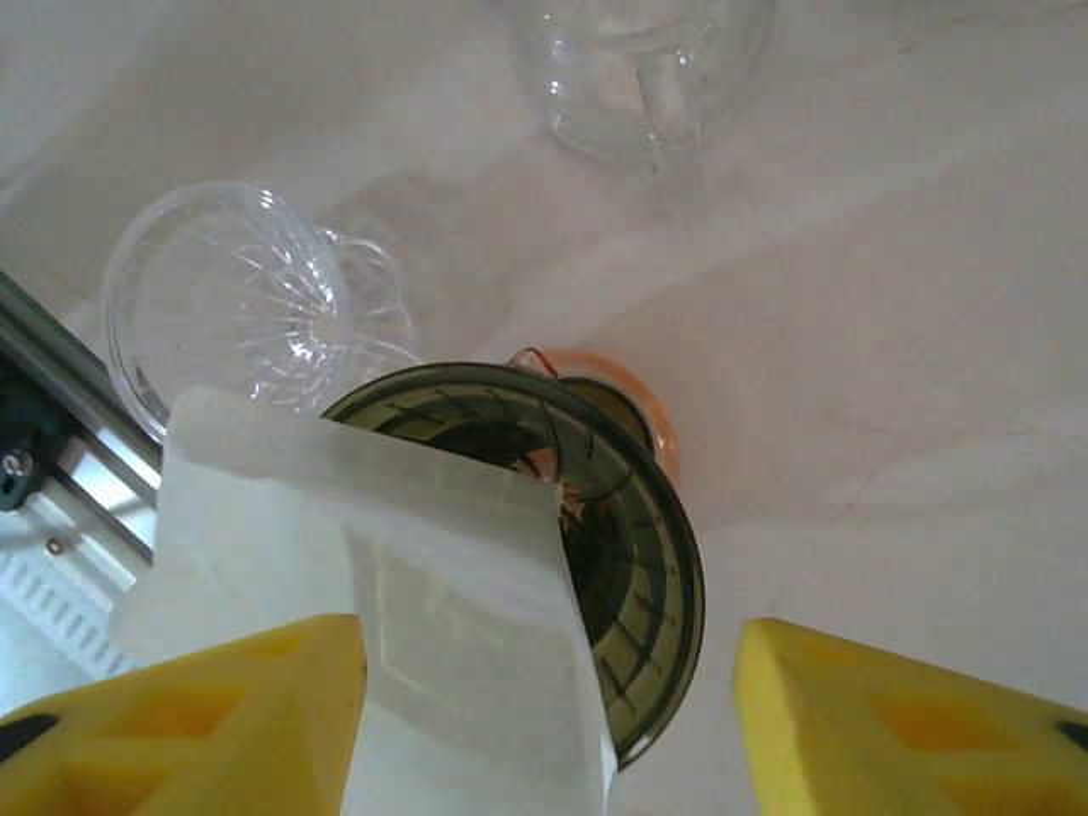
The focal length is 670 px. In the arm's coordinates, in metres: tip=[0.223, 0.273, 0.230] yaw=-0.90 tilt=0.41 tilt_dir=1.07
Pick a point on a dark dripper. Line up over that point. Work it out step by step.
Dark dripper: pixel (643, 561)
Spot straight below the gripper: (599, 513)
Error right in the image: about 0.012 m
Error up in the image: about -0.009 m
Image right, in the arm's axes = (cos(yaw), sin(yaw)) = (cos(-0.90), sin(-0.90)) = (0.622, -0.783)
Image up, in the arm's axes = (-sin(yaw), cos(yaw)) = (0.783, 0.622)
Move = error right * image right + error up * image up = 0.012 * (0.622, -0.783) + (-0.009) * (0.783, 0.622) = (0.000, -0.015) m
New position = tip + move = (0.223, 0.273) + (0.000, -0.015) = (0.223, 0.258) m
Length of the move = sqrt(0.000^2 + (-0.015)^2) = 0.015 m
Lined up before the move (within 0.02 m)? 0.015 < 0.02, so yes
